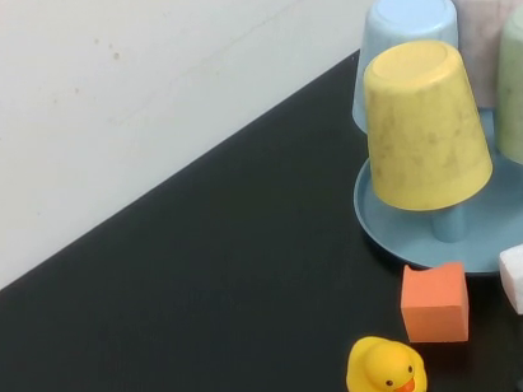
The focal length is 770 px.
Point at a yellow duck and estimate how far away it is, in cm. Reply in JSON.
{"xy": [386, 369], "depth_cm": 45.7}
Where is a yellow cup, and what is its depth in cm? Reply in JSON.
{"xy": [430, 162], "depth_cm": 48.9}
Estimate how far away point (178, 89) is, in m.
0.715
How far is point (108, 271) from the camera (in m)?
0.646
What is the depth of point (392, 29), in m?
0.523
